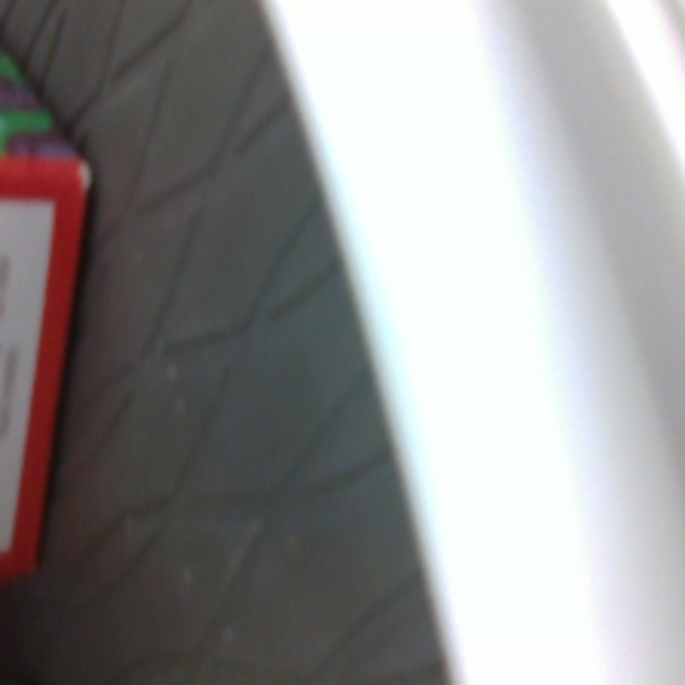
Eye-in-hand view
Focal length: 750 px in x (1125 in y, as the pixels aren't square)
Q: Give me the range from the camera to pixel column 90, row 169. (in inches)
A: 3.2
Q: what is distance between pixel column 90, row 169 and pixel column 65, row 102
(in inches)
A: 0.3
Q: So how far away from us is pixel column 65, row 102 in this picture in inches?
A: 3.3
